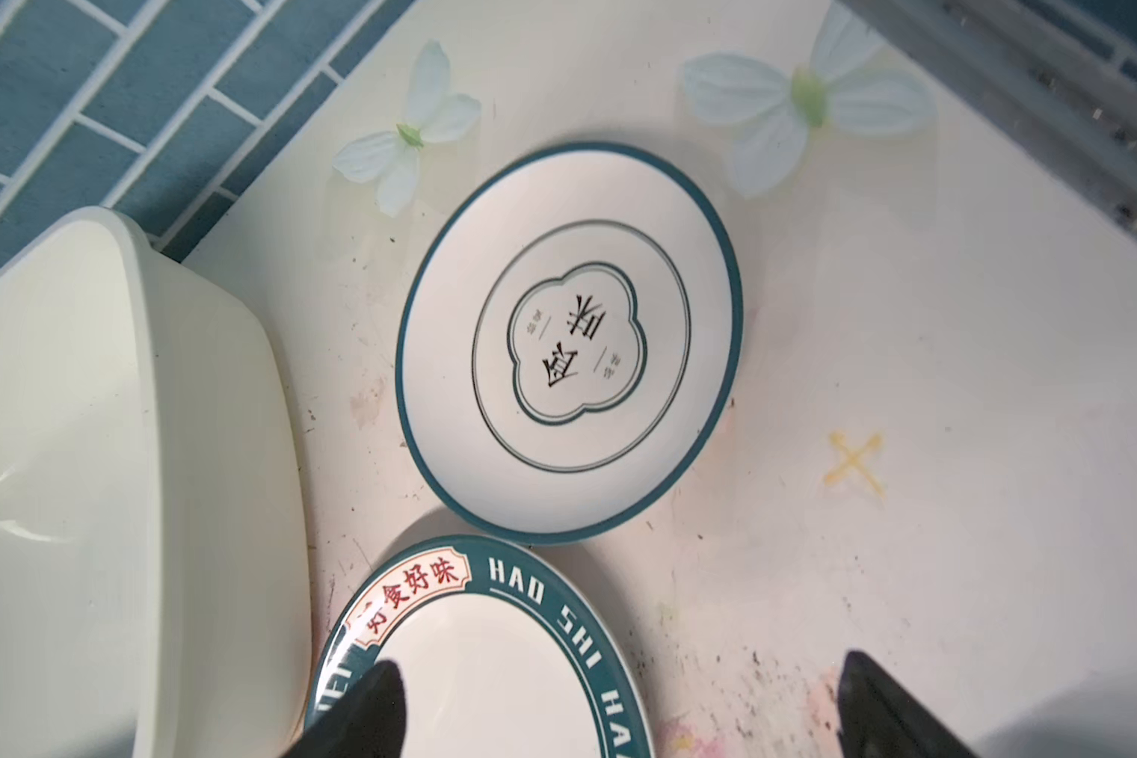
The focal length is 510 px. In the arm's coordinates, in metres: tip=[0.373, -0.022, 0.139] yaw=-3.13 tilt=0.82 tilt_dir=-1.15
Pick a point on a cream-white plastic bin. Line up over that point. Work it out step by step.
Cream-white plastic bin: pixel (100, 632)
Where the gripper would land: (727, 603)
Error right in the image ≈ -0.421 m
Error up in the image ≈ -0.030 m
Image right, in the arm's axes = (cos(yaw), sin(yaw)) = (cos(-3.13), sin(-3.13)) = (-1.000, -0.012)
Image up, in the arm's axes = (-sin(yaw), cos(yaw)) = (0.012, -1.000)
Move = error right × image right + error up × image up = -0.421 × (-1.000, -0.012) + (-0.030) × (0.012, -1.000) = (0.421, 0.035) m
Goal = tip + move = (0.373, -0.022) + (0.421, 0.035) = (0.794, 0.013) m
Length of the move = √(0.421² + 0.035²) = 0.422 m
Already lined up (within 0.02 m)? 0.422 ≥ 0.02, so no
